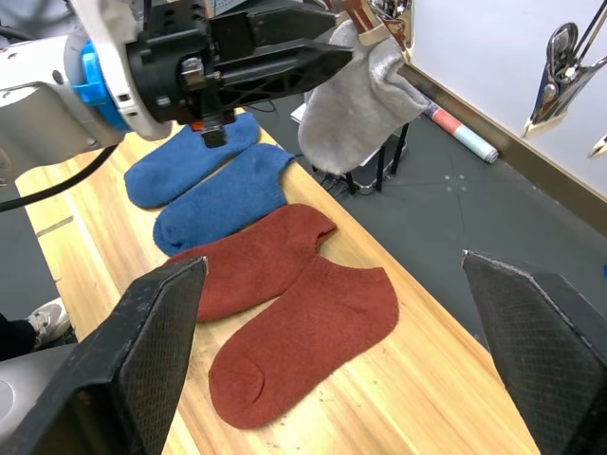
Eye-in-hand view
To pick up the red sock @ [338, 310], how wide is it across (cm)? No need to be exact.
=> 8
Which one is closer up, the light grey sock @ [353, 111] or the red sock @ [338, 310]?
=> light grey sock
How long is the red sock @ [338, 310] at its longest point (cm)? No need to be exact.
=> 19
